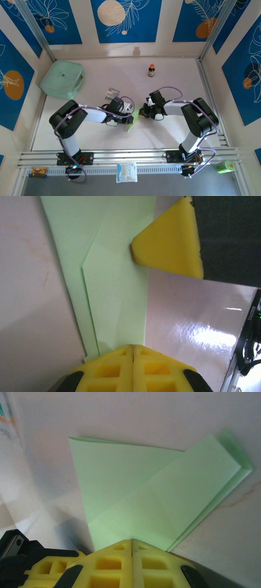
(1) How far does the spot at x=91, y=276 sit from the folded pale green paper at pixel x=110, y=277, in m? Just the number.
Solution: 0.011
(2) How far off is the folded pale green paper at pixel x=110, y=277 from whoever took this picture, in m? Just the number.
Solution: 0.086
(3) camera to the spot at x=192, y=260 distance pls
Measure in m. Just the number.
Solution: 0.066
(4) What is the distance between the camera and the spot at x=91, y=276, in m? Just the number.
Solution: 0.078
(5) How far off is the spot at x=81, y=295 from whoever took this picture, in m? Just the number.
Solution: 0.076
